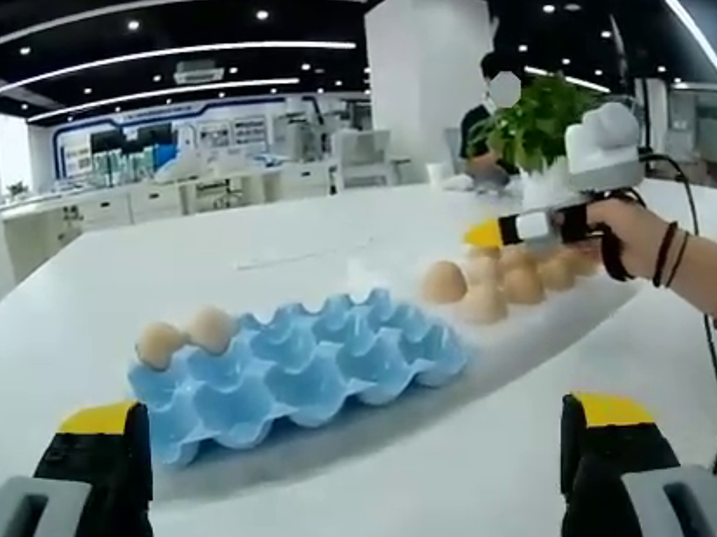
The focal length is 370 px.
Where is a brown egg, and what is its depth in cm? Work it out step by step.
Pixel: (443, 284)
Edges: (422, 282), (466, 282)
Size in pixels = 466 - 422 = 44 px
Physical size: about 4.1 cm
Depth = focal length * physical size / size in pixels = 370 * 4.1 / 44 = 34.5 cm
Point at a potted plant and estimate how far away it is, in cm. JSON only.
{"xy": [525, 132], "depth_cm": 77.7}
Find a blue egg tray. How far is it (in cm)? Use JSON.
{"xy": [296, 365], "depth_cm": 24.1}
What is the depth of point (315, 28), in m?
4.92
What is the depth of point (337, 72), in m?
5.88
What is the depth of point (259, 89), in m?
5.88
